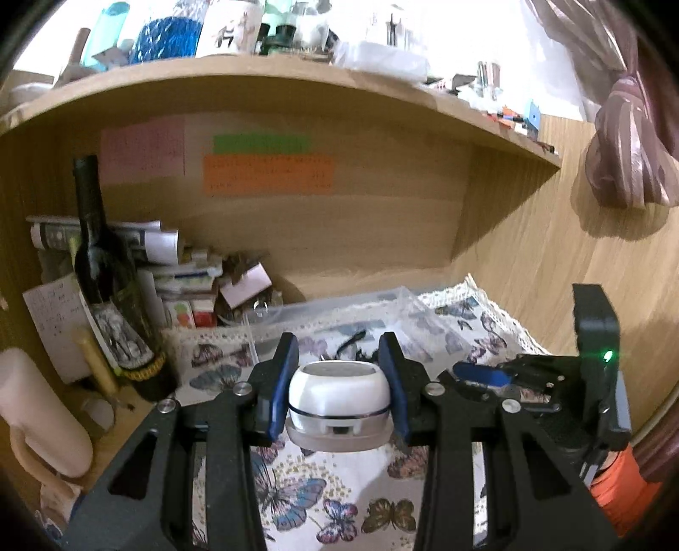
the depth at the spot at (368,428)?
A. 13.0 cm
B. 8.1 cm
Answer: B. 8.1 cm
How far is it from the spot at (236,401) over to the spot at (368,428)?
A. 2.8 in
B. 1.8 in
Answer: B. 1.8 in
